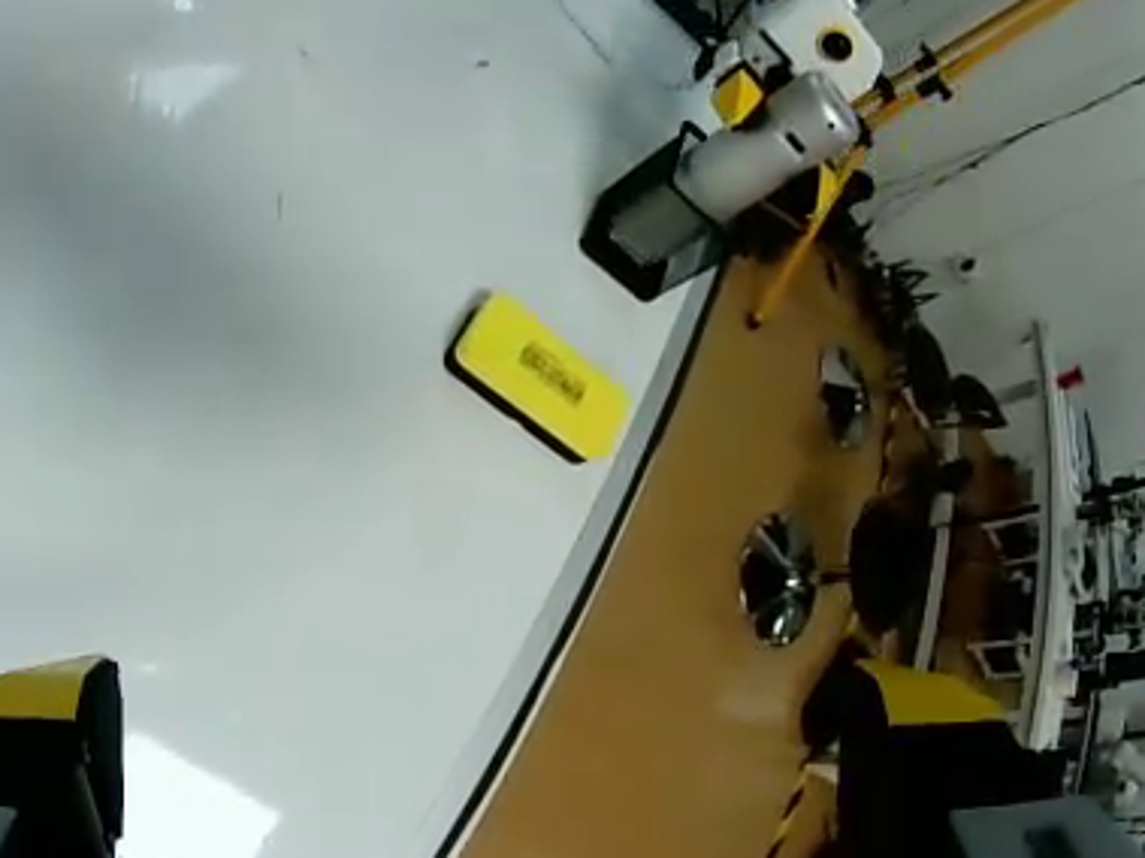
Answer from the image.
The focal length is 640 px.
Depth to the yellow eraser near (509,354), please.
35.7 centimetres.

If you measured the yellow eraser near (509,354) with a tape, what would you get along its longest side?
11.2 centimetres.

